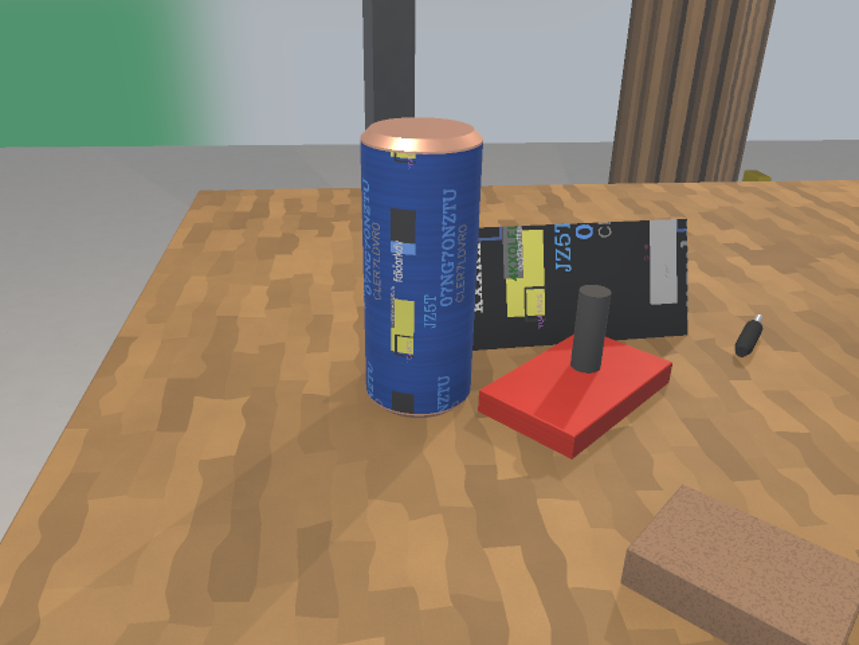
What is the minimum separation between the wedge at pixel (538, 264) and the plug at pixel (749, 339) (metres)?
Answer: 0.028 meters
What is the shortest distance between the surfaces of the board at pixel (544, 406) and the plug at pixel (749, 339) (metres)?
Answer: 0.053 meters
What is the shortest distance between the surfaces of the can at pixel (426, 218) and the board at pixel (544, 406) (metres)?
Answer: 0.007 meters
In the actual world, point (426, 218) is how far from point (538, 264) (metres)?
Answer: 0.129 meters
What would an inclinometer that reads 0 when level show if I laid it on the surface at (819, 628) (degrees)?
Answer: 0°
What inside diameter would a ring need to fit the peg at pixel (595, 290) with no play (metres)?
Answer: 0.015 meters
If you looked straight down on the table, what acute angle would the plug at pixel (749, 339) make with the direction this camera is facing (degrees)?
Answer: 32°
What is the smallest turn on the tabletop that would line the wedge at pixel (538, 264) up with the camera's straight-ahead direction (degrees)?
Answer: 79°
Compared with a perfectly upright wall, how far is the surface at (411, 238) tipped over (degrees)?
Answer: 0°
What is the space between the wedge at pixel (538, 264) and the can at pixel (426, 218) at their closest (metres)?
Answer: 0.016 meters
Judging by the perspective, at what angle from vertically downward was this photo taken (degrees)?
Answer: 63°
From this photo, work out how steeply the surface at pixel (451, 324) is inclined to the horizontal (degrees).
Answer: 90°
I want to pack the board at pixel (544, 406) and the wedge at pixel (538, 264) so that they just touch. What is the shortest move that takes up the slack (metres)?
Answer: 0.005 meters
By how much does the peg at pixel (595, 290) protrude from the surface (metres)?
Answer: 0.042 meters
